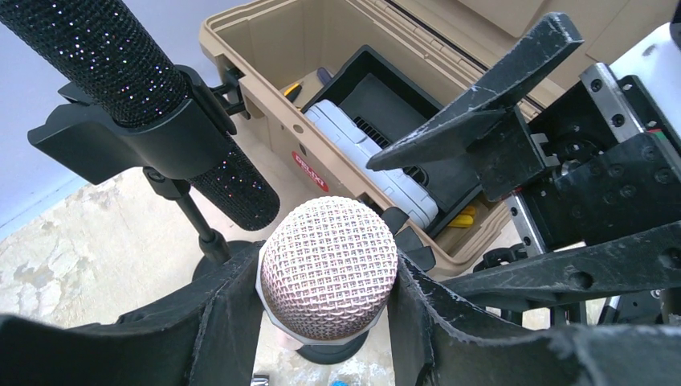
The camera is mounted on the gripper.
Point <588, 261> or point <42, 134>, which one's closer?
Point <588, 261>, by the look of it.
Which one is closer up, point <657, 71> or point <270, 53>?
The closer one is point <657, 71>.
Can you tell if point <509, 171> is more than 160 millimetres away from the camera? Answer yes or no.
yes
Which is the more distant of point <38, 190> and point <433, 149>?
Farther: point <38, 190>
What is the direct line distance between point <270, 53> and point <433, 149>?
It comes to 430 millimetres.
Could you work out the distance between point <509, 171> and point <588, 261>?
Straight line: 72 millimetres.
